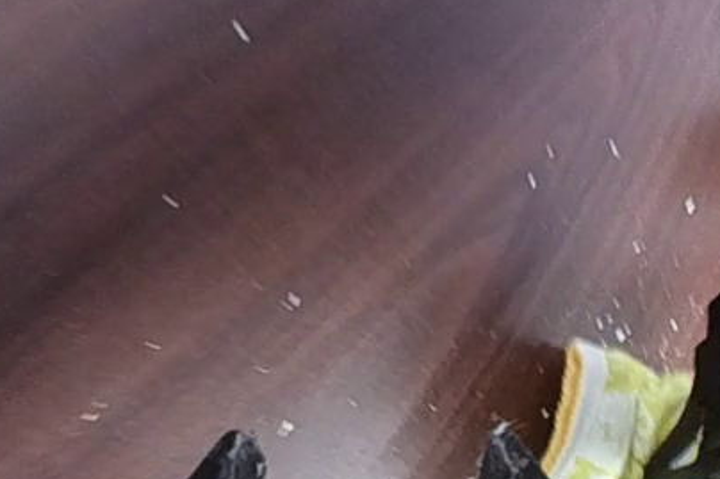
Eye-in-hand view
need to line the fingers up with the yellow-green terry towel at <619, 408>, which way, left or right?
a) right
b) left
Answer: a
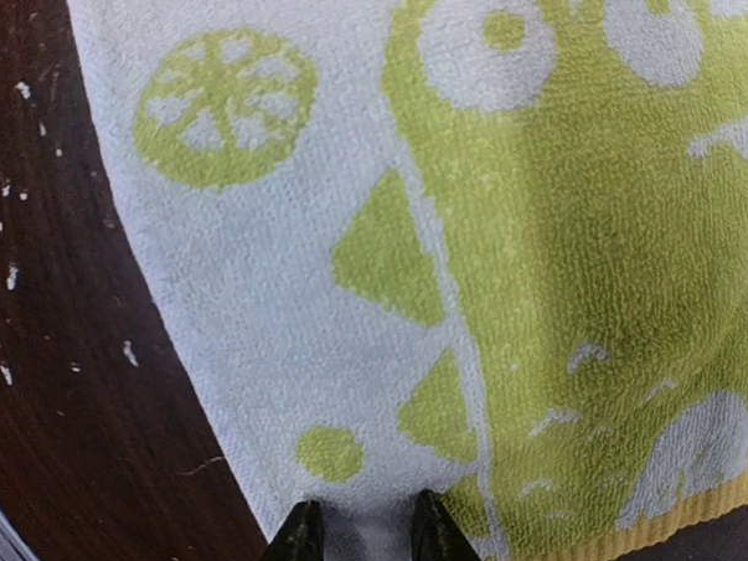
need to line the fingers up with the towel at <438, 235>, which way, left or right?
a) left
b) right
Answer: b
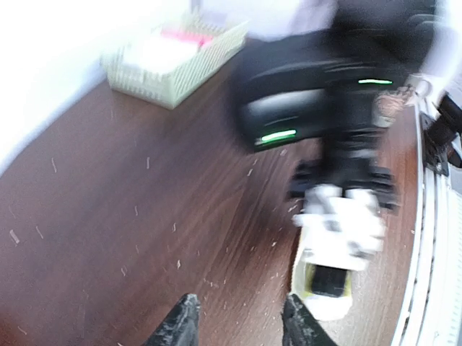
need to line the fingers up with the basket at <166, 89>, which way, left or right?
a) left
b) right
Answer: a
